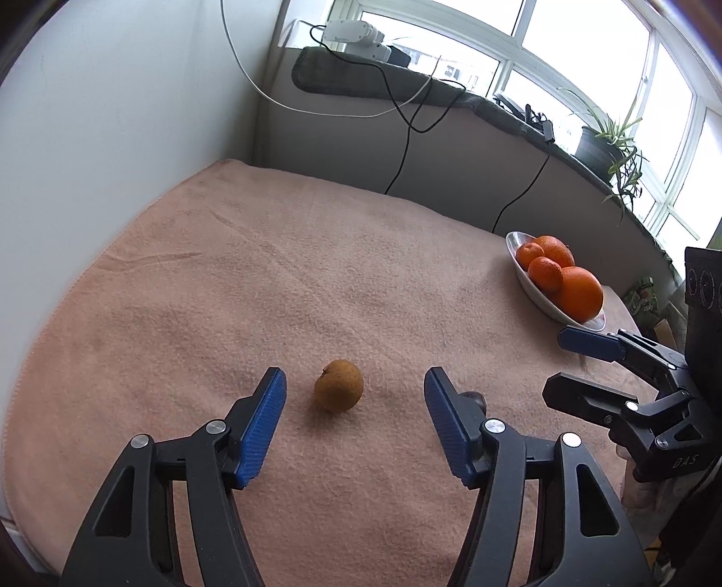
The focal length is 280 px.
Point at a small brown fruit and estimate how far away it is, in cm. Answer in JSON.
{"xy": [339, 385], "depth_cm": 13.3}
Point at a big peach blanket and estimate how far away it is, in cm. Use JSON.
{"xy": [279, 280], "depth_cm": 20.2}
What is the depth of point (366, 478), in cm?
12.0
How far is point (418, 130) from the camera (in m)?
0.407
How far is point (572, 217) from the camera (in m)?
0.487
